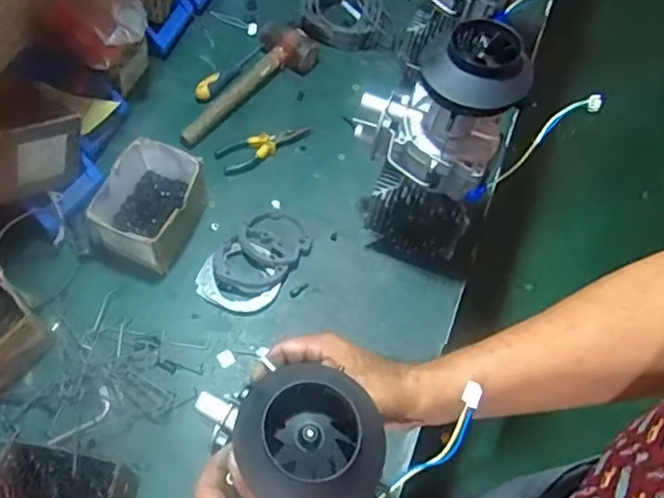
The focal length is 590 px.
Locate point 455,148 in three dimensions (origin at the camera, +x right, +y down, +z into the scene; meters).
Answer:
(0.131, -0.110, 0.671)

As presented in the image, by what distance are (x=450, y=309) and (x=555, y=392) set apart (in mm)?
360

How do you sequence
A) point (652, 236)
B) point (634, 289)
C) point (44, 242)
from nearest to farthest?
point (634, 289) → point (44, 242) → point (652, 236)

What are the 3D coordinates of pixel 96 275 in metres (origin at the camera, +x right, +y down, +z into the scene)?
(-0.334, 0.038, 0.801)

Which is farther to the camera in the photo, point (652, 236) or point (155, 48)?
point (652, 236)

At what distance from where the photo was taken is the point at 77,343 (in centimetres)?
74.5

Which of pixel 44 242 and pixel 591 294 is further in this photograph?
pixel 44 242

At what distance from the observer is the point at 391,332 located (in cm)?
82.1

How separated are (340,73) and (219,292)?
0.448 metres

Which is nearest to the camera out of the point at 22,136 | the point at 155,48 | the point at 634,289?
the point at 634,289

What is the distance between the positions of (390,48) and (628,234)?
116.7 cm

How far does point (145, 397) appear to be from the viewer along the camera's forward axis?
28.63 inches

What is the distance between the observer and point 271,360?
0.550m

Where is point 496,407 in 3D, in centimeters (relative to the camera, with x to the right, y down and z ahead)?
(12.5, 12.4, 48.7)

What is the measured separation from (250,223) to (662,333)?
55.2 cm

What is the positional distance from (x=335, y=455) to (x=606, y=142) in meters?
1.583

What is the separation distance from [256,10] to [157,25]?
0.636 feet

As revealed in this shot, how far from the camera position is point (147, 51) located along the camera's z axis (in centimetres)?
97.0

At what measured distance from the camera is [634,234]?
1878 millimetres

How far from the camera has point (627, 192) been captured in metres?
1.818

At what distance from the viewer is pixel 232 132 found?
3.004ft

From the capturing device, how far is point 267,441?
0.417 meters

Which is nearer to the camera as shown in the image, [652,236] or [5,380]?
[5,380]
